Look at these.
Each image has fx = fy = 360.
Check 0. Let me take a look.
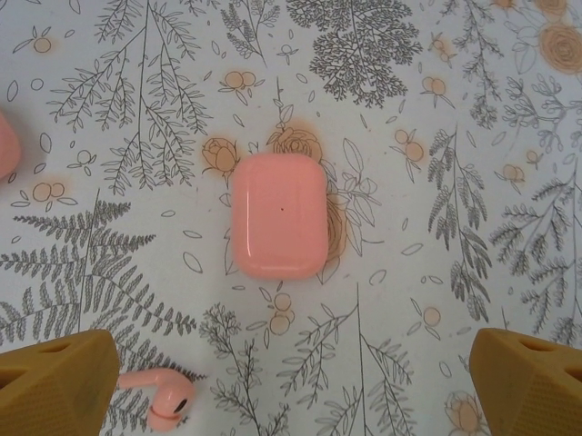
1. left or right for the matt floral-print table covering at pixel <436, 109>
right
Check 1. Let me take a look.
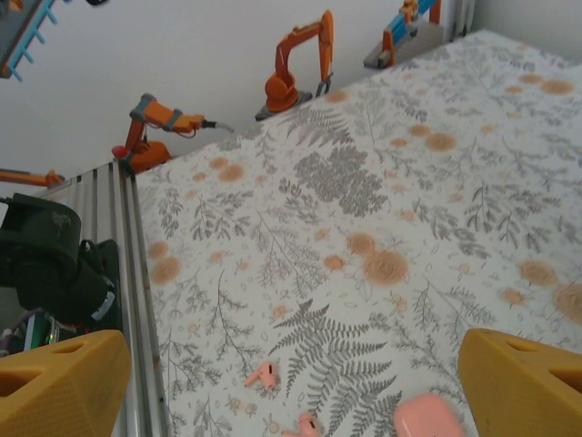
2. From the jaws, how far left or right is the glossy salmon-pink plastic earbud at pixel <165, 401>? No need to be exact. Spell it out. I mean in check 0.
left five centimetres
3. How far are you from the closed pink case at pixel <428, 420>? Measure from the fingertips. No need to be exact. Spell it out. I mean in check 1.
twenty-three centimetres
